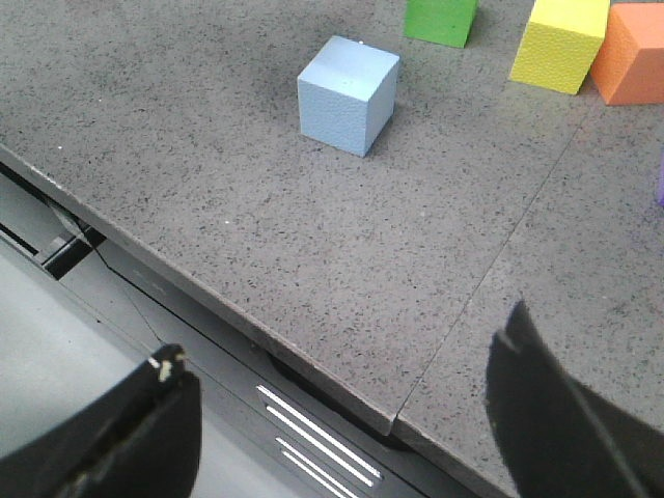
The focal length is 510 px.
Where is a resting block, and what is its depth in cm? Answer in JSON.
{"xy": [348, 93], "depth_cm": 37.4}
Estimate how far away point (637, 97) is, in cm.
44.8
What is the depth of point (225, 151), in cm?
42.3
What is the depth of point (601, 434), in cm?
7.4
